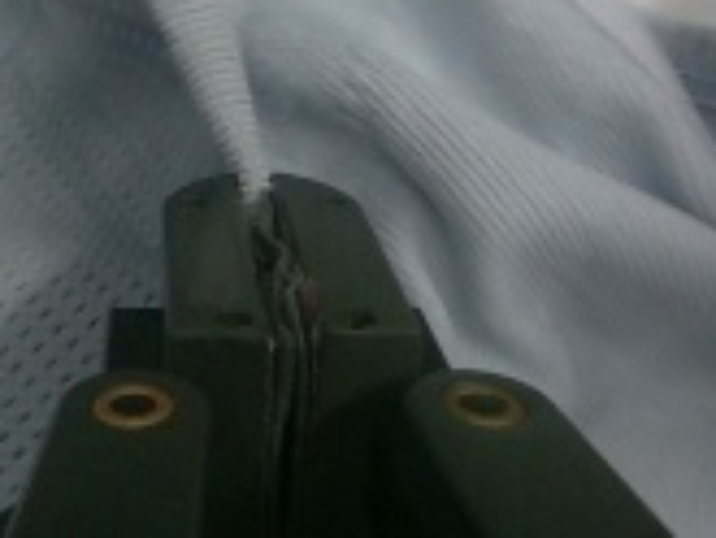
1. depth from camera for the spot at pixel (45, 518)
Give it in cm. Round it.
6 centimeters
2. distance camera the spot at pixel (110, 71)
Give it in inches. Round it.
6 inches
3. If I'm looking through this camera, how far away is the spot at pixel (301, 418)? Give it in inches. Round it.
3 inches
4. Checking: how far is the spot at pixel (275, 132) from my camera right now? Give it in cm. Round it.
14 centimeters
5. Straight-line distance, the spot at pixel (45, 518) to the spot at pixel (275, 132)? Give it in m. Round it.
0.09 meters
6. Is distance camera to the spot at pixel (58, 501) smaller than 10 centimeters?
yes
